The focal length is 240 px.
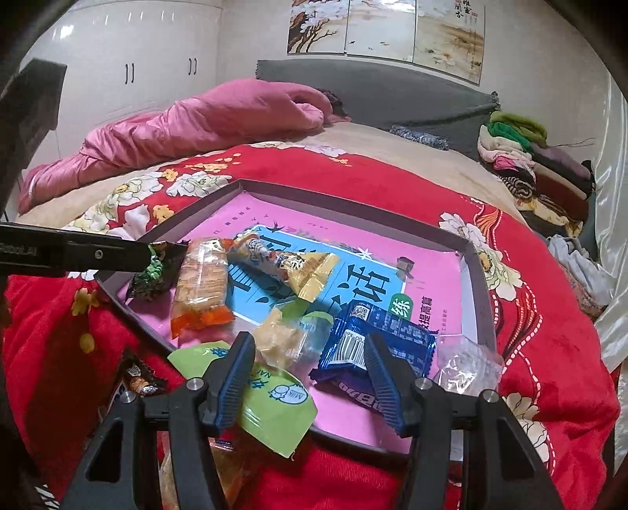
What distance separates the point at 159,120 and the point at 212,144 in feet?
0.686

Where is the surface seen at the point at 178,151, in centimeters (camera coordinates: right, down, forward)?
(-38.7, -36.1, 55.9)

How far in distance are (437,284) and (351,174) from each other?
0.312 meters

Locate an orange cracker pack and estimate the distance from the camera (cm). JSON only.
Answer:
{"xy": [200, 286], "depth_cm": 15.3}

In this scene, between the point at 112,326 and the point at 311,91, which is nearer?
the point at 112,326

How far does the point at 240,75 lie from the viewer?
1810 mm

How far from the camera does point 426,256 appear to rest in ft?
0.765

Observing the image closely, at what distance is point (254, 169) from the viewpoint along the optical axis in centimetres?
39.6

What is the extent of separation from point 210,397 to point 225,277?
108 millimetres

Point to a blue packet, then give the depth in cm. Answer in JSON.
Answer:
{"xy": [406, 341], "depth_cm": 13.1}

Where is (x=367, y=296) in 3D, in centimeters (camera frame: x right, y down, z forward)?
(4.6, 1.8, 19.1)

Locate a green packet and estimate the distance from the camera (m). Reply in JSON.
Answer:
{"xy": [271, 396], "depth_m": 0.096}

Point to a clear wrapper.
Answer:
(467, 365)

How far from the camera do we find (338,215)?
0.896 feet

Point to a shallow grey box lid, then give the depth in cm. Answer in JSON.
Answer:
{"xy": [479, 283], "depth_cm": 18.1}

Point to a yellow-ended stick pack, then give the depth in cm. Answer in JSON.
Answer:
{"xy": [283, 263], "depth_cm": 15.5}

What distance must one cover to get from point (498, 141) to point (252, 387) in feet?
5.717

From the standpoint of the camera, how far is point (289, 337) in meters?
0.126

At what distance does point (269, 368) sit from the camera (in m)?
0.111

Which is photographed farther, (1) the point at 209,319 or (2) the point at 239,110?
(2) the point at 239,110

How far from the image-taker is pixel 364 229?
10.37 inches

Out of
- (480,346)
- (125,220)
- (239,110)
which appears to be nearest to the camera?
(480,346)

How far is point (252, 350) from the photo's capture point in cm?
10.7
